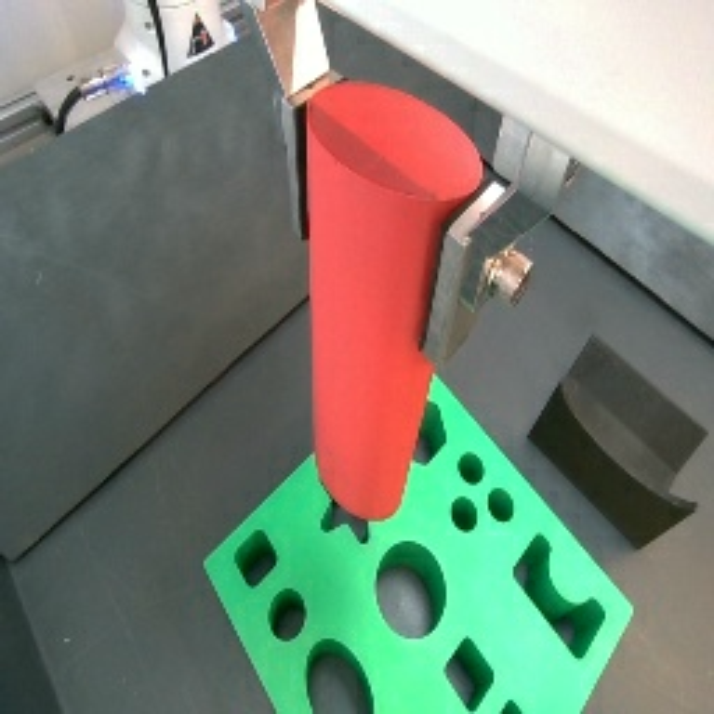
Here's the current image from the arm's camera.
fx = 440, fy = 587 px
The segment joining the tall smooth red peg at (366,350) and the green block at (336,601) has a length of 8.3 inches.
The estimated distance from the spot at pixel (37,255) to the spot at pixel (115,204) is 2.7 inches.
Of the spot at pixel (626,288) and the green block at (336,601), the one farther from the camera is the spot at pixel (626,288).
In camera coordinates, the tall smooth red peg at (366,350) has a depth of 6.0 inches.
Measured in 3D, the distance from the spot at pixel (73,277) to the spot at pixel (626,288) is 23.3 inches.
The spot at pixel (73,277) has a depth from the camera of 14.5 inches.
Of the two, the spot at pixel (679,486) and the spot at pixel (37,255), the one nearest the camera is the spot at pixel (37,255).
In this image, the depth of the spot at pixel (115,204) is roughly 15.1 inches.
